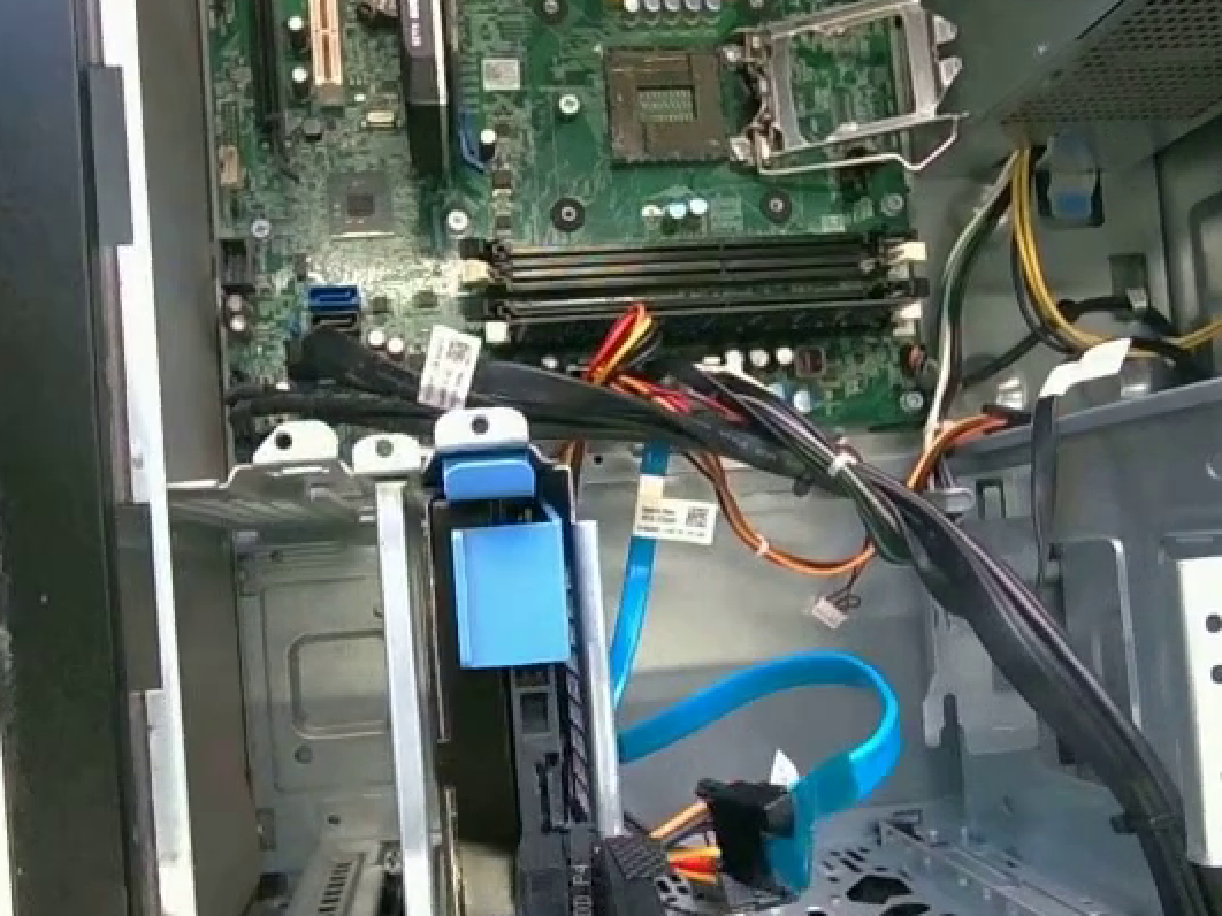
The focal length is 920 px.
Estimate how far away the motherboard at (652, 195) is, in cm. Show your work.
Physical size ≈ 24.2 cm
Endpoints: (217, 195), (907, 195)
Size in pixels = 907 - 217 = 690 px
Depth = focal length · physical size / size in pixels = 920 · 24.2 / 690 = 32.3 cm
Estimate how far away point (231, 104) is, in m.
0.31
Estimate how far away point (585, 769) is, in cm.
18.0
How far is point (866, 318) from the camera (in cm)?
30.9
